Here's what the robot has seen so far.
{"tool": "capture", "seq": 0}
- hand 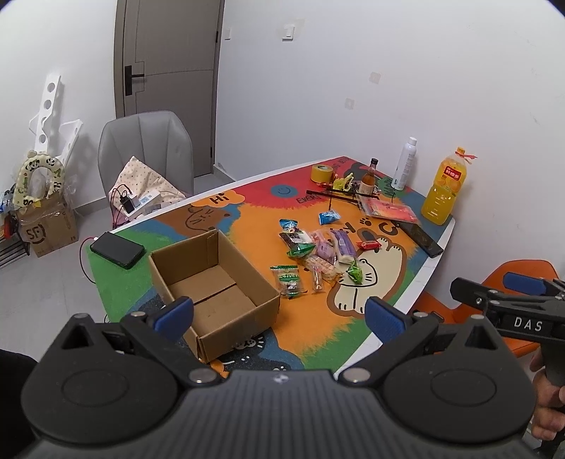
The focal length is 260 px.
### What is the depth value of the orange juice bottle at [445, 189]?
Roughly 786 millimeters

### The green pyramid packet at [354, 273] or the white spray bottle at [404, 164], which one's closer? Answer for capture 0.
The green pyramid packet

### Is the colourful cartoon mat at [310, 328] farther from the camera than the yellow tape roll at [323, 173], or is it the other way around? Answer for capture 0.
The yellow tape roll

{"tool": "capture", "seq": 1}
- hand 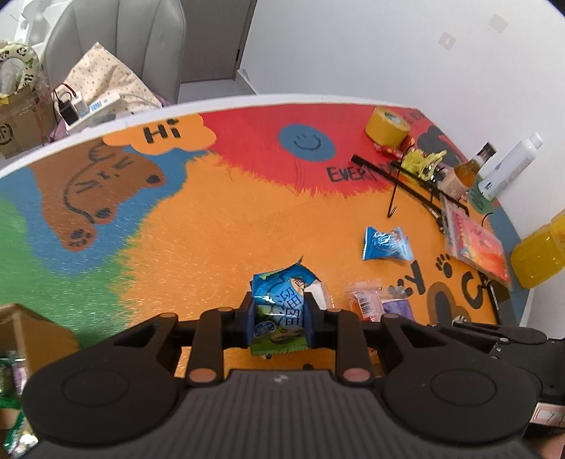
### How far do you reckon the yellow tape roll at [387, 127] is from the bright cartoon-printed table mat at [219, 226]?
Roughly 359 millimeters

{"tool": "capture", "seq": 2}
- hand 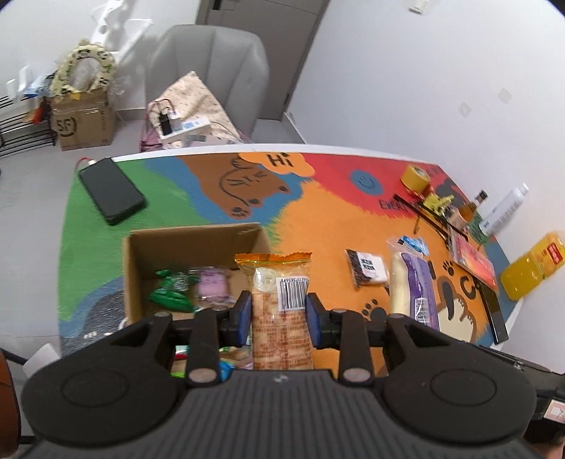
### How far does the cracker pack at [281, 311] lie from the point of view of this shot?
Roughly 144 millimeters

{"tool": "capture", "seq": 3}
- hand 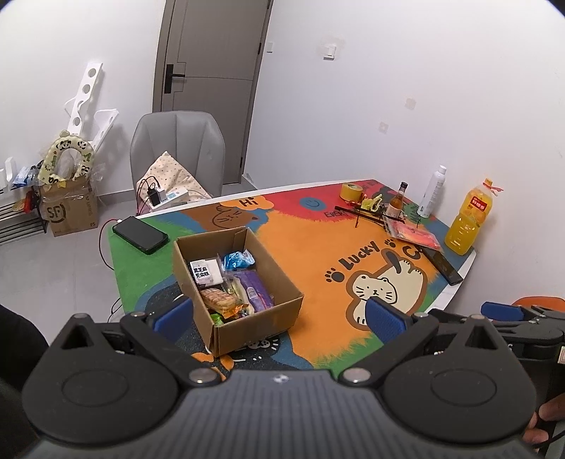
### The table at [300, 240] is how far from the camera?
Roughly 711 millimeters

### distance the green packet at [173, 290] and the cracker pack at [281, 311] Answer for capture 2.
Roughly 188 millimeters

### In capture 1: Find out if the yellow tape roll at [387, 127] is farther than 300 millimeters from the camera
Yes

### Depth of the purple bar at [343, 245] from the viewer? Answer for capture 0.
Roughly 653 millimeters

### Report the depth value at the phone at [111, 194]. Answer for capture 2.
Roughly 367 millimeters

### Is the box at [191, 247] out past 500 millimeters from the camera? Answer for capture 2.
No

